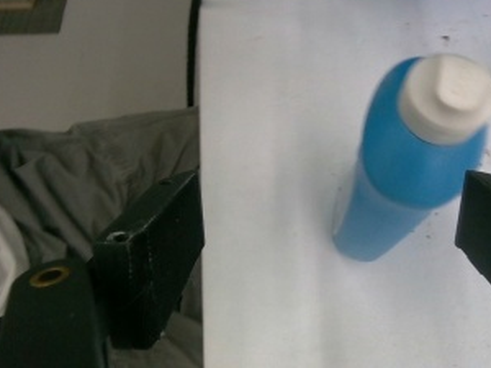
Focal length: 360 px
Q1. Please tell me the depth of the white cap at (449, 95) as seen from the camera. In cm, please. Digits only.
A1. 12.3

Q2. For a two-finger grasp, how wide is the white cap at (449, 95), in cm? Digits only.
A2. 3.1

